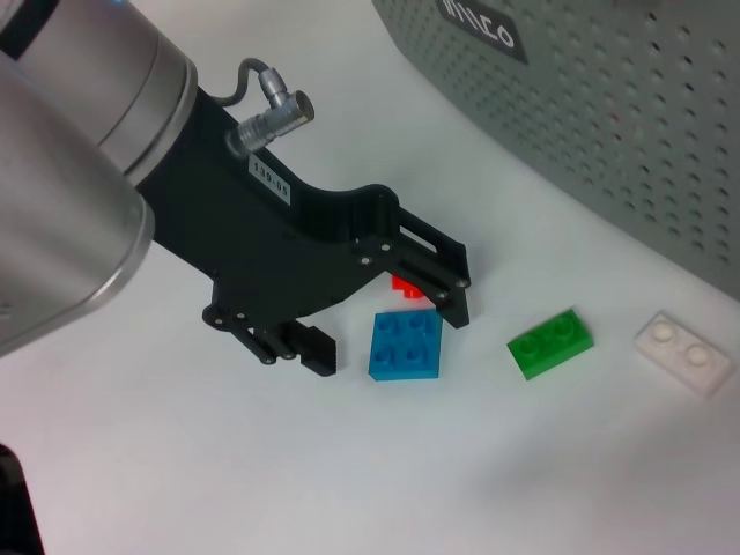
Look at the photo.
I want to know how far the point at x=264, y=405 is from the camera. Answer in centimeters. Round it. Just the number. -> 34
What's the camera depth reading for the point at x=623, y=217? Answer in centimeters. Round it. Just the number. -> 28
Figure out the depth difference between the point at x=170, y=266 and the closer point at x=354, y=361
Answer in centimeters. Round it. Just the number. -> 8
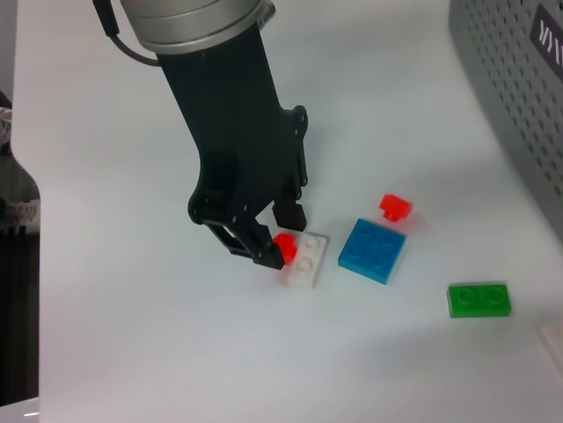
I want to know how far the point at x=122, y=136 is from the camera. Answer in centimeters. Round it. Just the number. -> 40
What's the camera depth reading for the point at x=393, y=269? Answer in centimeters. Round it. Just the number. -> 32
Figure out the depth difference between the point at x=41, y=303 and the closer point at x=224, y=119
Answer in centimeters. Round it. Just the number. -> 12
